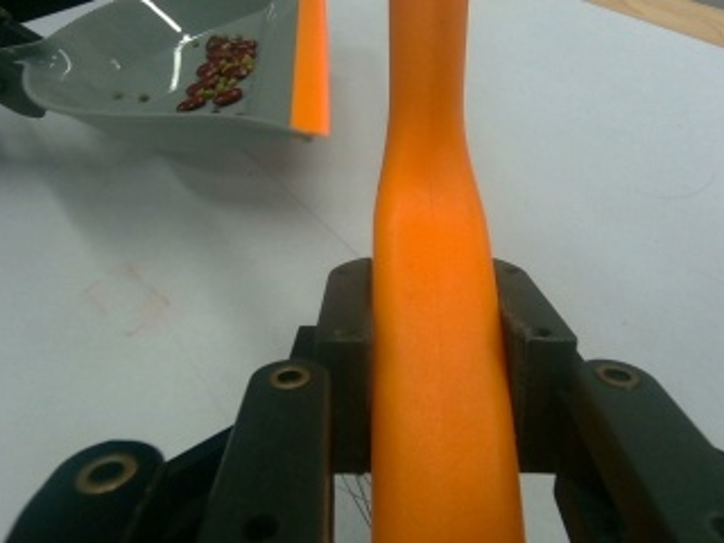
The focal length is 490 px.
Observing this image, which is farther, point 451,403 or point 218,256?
point 218,256

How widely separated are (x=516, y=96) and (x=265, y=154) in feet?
0.544

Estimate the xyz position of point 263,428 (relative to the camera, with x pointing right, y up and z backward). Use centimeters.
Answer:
(-1.2, -1.9, -6.1)

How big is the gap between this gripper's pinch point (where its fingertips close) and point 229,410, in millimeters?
122

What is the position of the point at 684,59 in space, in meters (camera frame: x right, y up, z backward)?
(0.219, 0.144, -0.323)

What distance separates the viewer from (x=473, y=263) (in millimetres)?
89

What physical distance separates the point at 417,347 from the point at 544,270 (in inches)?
6.58

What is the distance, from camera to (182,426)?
0.199m

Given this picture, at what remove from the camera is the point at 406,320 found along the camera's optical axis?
0.084 meters

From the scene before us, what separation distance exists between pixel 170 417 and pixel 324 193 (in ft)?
0.456

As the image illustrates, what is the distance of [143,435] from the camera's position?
198mm

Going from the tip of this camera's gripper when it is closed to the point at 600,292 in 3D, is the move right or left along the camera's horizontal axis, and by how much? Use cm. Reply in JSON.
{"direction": "right", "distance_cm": 9.5}

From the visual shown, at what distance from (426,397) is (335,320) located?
19 millimetres

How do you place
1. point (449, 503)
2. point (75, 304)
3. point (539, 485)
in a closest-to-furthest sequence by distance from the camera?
point (449, 503), point (539, 485), point (75, 304)

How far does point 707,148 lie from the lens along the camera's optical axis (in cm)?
26.8

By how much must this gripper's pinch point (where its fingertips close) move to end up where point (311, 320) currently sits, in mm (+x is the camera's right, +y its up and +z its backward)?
(-36, -16, -112)

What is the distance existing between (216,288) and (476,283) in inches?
7.07

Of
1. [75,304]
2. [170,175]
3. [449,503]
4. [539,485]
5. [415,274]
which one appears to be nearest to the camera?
[449,503]

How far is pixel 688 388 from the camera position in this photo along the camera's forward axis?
0.186 m

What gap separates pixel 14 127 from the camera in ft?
1.145

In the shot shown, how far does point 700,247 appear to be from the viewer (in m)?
0.227

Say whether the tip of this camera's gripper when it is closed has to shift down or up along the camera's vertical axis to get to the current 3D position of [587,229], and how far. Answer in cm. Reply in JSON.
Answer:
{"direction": "up", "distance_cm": 2.7}

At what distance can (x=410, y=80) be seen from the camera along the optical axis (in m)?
0.105

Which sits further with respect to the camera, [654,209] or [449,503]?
[654,209]

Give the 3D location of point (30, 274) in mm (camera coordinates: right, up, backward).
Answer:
(-172, -2, -260)

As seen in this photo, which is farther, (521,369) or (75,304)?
(75,304)
